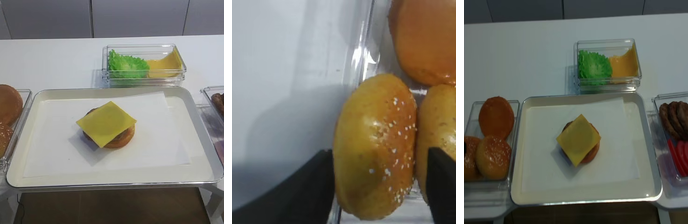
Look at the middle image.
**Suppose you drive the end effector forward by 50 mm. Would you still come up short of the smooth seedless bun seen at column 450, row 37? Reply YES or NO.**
YES.

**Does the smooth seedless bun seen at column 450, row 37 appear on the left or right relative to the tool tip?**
From what I can see, right.

